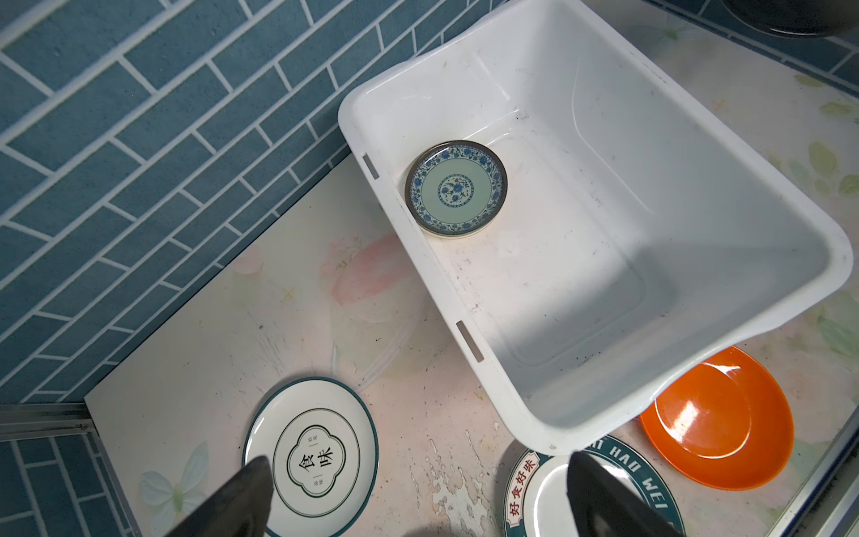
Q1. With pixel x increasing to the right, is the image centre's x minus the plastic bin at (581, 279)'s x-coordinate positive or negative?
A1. negative

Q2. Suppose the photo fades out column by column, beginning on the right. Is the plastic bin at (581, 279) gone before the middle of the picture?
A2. yes

